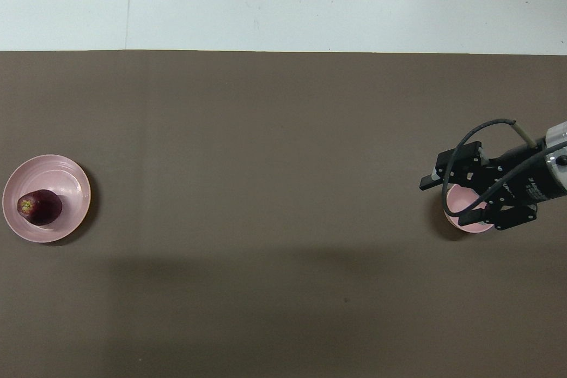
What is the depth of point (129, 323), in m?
0.828
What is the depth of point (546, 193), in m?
0.441
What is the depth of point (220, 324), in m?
0.842
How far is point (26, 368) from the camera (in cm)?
81.2
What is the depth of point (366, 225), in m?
0.876
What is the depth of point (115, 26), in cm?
93.6
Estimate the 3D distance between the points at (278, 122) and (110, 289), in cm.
54.5
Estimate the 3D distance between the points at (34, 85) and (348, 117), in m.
0.780
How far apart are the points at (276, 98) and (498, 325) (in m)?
0.740
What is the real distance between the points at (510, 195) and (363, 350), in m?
0.500
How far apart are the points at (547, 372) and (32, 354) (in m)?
1.135
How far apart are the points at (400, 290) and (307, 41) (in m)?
0.646
